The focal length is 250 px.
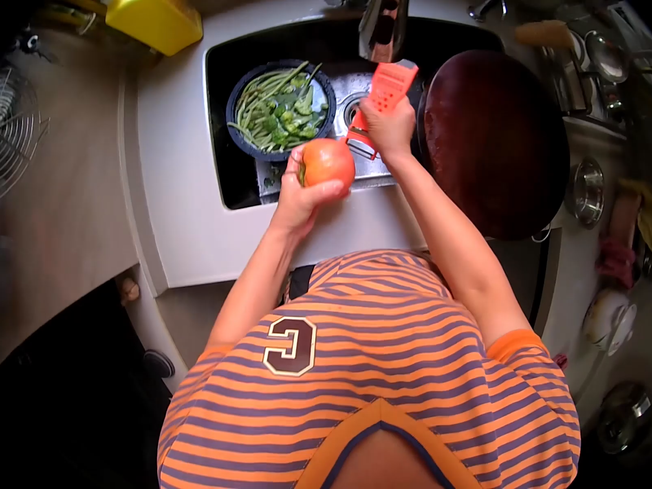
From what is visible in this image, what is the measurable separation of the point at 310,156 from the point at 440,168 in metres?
0.209

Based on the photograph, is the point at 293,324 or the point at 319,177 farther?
the point at 319,177

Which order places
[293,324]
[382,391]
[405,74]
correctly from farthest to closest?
[405,74], [293,324], [382,391]

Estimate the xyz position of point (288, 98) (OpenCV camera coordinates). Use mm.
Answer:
(-82, -312, 466)

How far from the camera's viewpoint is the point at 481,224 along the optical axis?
374mm

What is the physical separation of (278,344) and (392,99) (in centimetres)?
34.5

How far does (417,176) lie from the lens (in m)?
0.303

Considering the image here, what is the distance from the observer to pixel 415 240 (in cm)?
43.0

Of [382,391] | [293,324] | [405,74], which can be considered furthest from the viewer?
[405,74]

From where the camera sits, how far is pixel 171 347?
1.454ft

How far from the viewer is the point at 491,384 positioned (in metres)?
0.142

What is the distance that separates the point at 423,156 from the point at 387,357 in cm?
32.9

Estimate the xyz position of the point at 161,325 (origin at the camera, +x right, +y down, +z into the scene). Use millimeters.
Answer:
(-350, 166, 428)

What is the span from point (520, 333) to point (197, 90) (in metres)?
0.595

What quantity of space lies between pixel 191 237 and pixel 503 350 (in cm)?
49.3

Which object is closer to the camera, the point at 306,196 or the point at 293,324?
the point at 293,324

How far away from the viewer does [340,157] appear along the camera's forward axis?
0.293m

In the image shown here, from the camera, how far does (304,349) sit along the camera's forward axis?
0.206 m

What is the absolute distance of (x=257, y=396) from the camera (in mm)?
157

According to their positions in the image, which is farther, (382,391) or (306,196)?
(306,196)

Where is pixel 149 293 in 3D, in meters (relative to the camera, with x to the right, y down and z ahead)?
(-0.362, 0.095, 0.413)

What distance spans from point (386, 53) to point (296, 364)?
296 millimetres

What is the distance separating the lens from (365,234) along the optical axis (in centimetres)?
43.0
